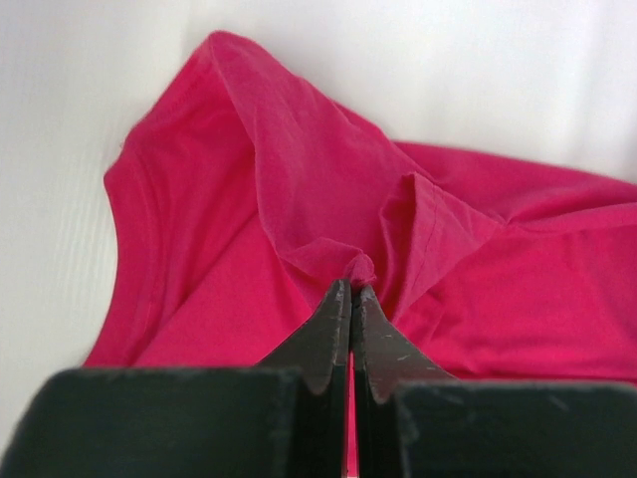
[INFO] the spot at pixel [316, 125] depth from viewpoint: 27.0cm
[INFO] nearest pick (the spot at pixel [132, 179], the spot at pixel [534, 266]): The spot at pixel [132, 179]
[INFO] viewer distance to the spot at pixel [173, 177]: 28.5cm
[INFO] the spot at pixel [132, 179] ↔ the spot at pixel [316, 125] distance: 12.0cm
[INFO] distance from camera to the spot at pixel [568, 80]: 31.2cm
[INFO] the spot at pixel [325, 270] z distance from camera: 19.9cm
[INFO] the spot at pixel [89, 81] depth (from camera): 27.4cm
